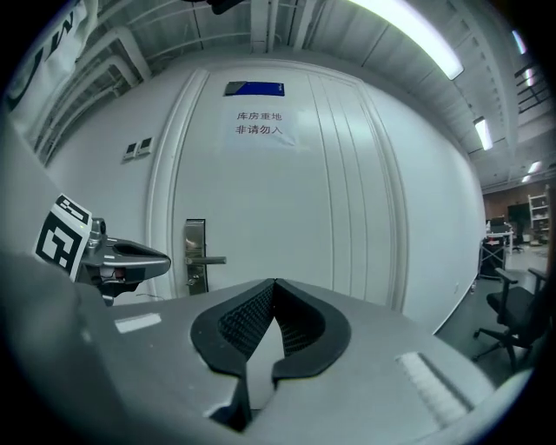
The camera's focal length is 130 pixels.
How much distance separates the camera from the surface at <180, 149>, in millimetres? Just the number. 408
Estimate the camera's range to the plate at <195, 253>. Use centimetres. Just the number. 37.0
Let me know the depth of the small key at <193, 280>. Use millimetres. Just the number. 362
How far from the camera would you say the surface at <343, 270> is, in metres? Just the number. 0.419
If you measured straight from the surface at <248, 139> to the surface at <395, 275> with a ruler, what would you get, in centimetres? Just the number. 82.7
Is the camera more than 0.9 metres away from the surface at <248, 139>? no
